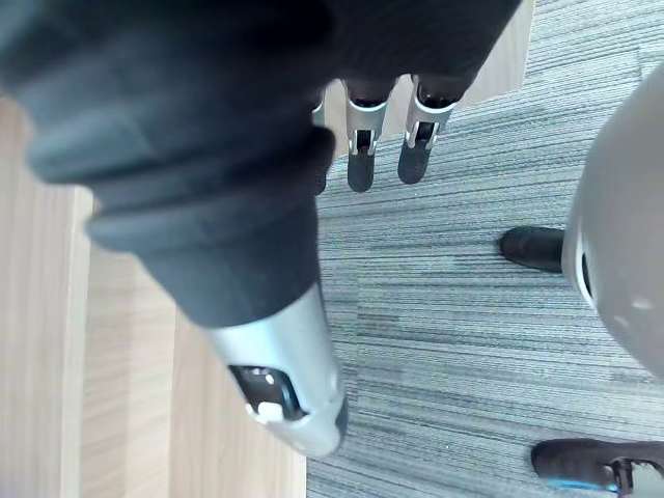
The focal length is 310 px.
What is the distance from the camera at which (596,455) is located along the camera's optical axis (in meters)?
0.46

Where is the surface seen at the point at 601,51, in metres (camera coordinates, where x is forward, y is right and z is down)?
(0.497, 0.450, -0.337)

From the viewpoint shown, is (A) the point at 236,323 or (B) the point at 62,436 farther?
(B) the point at 62,436

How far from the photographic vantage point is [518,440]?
0.52m

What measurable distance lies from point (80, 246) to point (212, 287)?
1.130ft

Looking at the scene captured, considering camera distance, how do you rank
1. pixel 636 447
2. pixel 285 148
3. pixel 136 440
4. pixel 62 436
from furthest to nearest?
pixel 136 440
pixel 636 447
pixel 62 436
pixel 285 148

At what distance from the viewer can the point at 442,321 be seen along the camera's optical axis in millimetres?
587

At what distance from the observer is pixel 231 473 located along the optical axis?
703mm

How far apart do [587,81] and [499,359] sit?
478 millimetres

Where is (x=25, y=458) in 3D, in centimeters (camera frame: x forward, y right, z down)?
(32.6, -31.2, 20.8)

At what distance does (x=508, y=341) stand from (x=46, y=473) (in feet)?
2.09

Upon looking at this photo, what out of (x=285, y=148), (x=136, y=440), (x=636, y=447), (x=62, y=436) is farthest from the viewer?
(x=136, y=440)

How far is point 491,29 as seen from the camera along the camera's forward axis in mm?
67

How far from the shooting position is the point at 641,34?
470mm

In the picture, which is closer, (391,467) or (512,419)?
(512,419)

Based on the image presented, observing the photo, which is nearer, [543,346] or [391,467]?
[543,346]

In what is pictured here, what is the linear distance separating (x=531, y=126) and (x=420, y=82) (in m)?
0.56

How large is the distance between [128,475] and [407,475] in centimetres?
59.3

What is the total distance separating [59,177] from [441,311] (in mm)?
607

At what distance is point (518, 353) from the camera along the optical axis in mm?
529

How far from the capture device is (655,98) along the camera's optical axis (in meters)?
0.10

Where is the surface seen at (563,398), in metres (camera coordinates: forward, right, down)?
(0.497, 0.384, 0.219)

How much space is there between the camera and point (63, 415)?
12.21 inches
